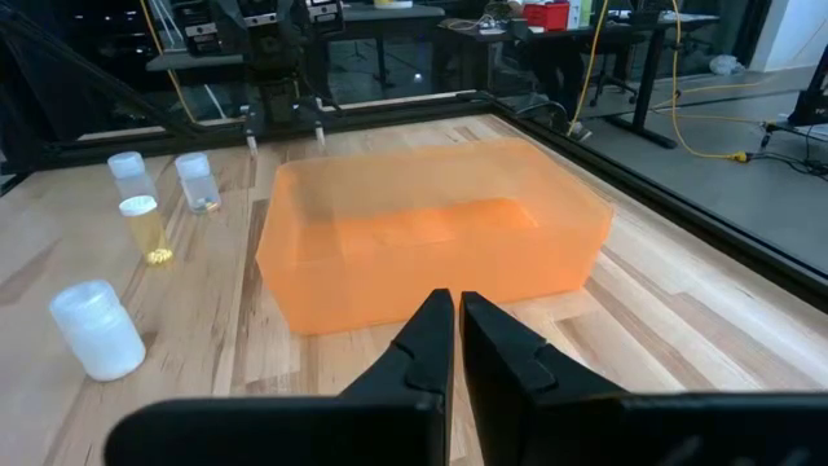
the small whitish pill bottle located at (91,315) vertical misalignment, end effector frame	down 8 cm
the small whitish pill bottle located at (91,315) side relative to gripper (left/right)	left
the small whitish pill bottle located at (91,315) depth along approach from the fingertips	12 cm
